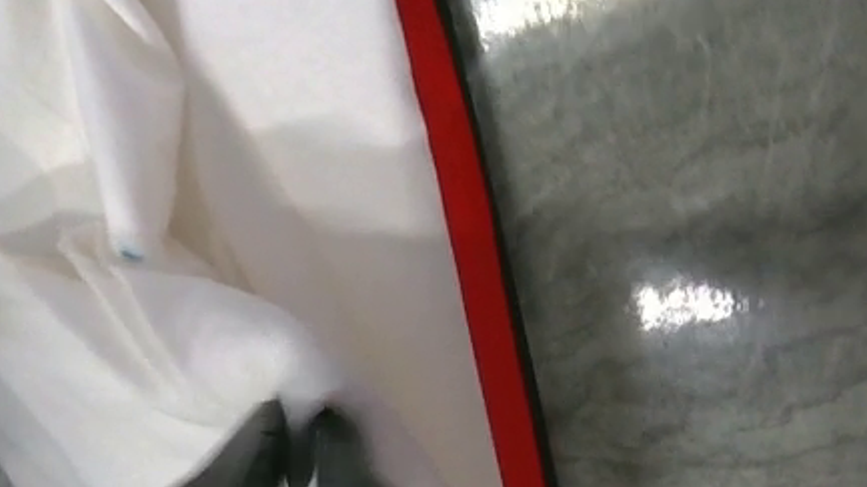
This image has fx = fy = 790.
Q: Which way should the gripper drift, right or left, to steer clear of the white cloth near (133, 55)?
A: Right.
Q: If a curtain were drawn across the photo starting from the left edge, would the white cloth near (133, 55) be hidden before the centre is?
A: Yes.
